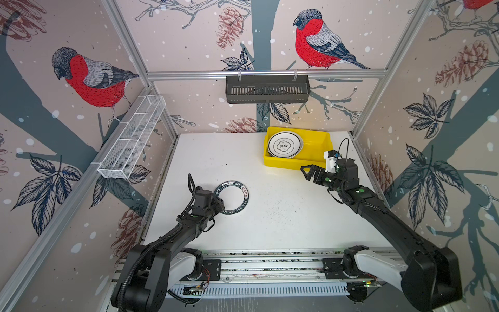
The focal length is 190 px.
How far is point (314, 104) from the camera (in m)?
1.137
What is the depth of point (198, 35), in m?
0.846
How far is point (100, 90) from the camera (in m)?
0.718
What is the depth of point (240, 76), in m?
0.939
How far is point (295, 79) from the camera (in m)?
0.962
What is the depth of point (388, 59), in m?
0.925
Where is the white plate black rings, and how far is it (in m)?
(283, 144), 1.106 m
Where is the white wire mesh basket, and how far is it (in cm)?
(122, 156), 73.3 cm
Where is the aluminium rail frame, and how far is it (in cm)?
(273, 266), 76.2 cm
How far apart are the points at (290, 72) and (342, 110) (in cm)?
44.3
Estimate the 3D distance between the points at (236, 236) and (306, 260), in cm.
30.8
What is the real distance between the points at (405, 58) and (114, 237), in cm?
148.3
